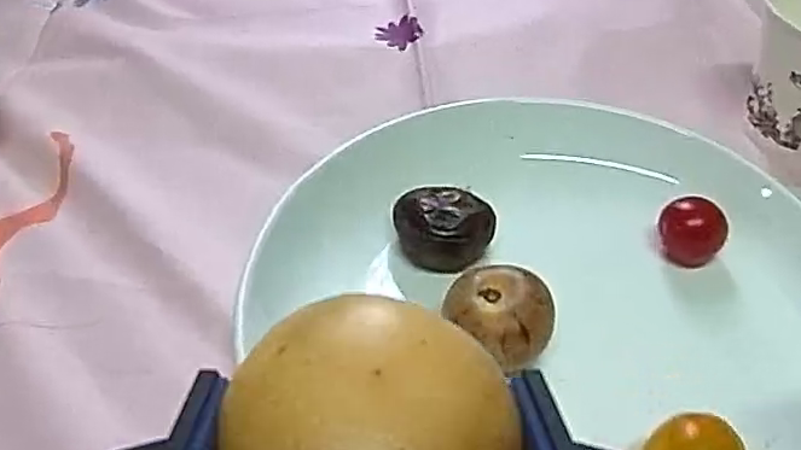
If the red tomato seen at (694, 232) were moved slightly rightward in the frame, would it get farther from the round yellow-tan fruit seen at (367, 434) in the image?
Options: yes | no
=> yes
From which side of the photo should a sideways-moving cover start so that the red tomato seen at (694, 232) stays visible longer than the tan fruit seen at (497, 316), right or left?
Options: right | left
=> left
Which direction word would mislead someone about where the round yellow-tan fruit seen at (367, 434) is relative to the tan fruit seen at (497, 316), left or right?
Options: right | left
=> right
If a depth cutoff kept only the closer of the dark fruit seen at (446, 226) and the round yellow-tan fruit seen at (367, 434), would the dark fruit seen at (446, 226) be kept?
Options: no | yes
=> no
